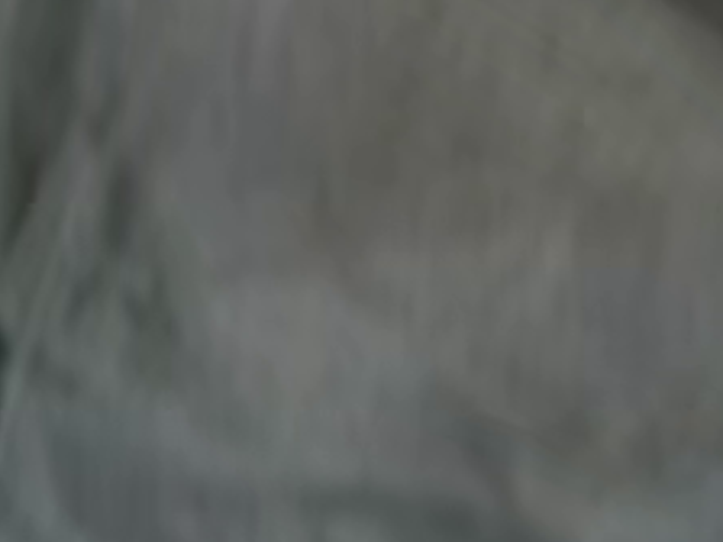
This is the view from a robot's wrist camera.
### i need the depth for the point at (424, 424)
153 millimeters.

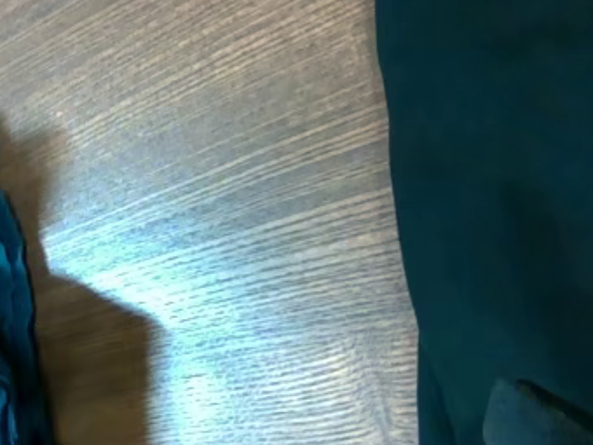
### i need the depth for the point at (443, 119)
172 millimeters.

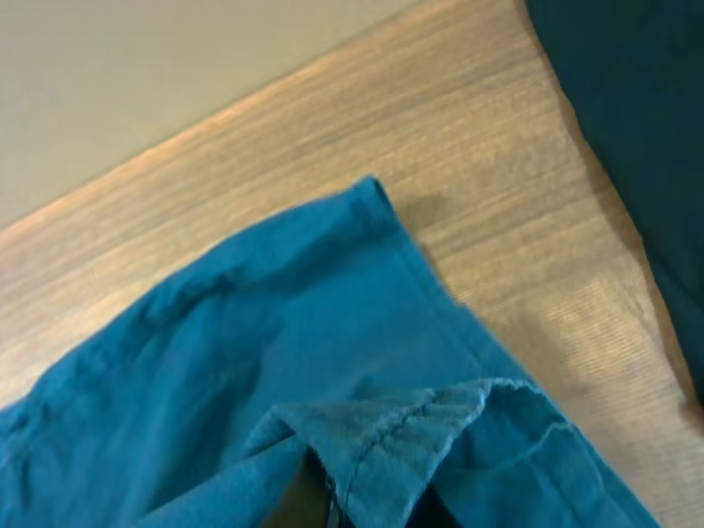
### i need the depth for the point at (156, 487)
273 millimeters.

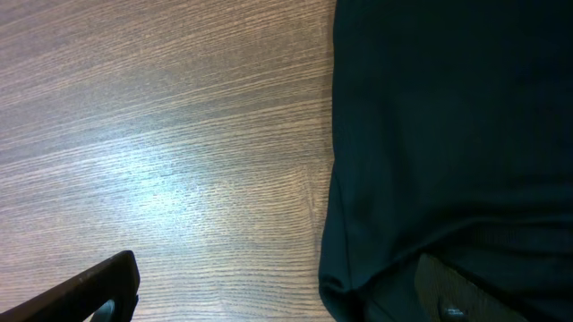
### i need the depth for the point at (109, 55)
245 millimeters.

